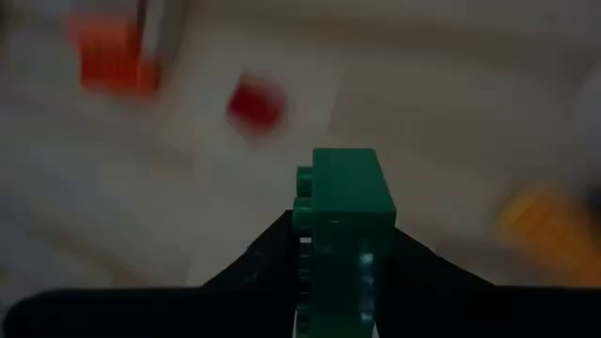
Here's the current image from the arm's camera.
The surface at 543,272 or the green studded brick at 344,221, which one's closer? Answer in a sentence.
Between the green studded brick at 344,221 and the surface at 543,272, the one closer to the camera is the green studded brick at 344,221.

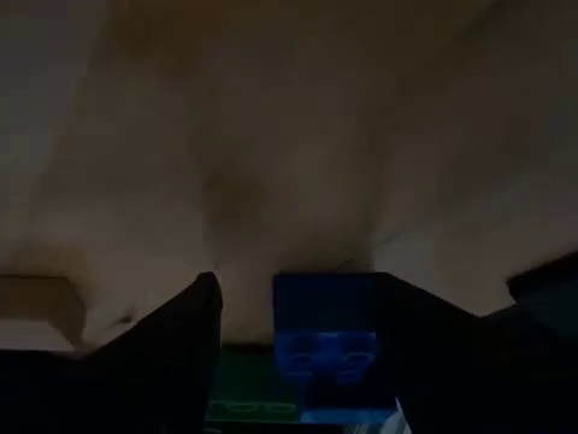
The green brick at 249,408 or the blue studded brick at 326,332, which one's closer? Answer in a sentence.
Between the blue studded brick at 326,332 and the green brick at 249,408, the one closer to the camera is the blue studded brick.

